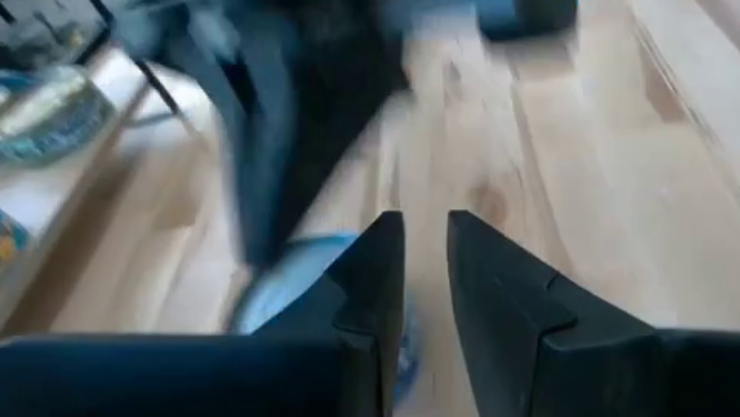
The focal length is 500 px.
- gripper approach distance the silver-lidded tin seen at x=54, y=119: 10 inches
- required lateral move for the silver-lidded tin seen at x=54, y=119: left
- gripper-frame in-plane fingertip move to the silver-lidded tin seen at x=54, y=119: 10 inches to the left / 2 inches down
